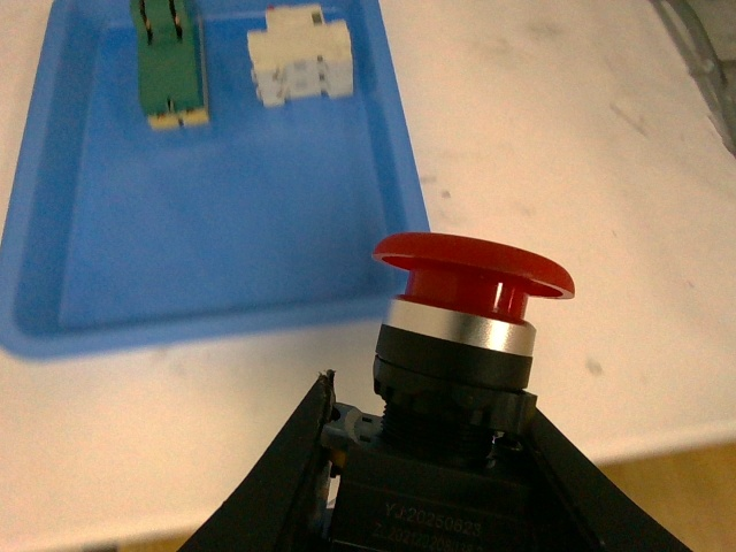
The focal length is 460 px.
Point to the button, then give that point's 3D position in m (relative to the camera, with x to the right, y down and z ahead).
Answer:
(472, 301), at (0.018, 0.003, 0.080)

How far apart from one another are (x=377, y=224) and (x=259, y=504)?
0.901 feet

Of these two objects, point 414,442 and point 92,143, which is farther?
point 92,143

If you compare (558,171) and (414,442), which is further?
(558,171)

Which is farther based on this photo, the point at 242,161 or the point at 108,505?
the point at 242,161

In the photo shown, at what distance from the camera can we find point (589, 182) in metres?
0.362

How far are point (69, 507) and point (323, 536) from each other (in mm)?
254

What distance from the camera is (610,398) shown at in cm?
29.6

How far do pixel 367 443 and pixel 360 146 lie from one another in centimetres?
31.2

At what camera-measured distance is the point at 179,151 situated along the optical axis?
34.9 cm

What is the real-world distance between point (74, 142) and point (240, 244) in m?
0.151

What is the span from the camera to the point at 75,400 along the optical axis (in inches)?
11.15

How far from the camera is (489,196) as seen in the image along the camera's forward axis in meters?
0.351

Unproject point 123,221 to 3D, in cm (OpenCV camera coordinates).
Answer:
(-17.4, -4.4, 32.5)

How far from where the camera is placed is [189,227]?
0.325 metres

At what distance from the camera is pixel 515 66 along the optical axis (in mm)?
408

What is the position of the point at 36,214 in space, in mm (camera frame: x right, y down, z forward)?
(-212, -43, 290)

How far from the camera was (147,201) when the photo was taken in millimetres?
332
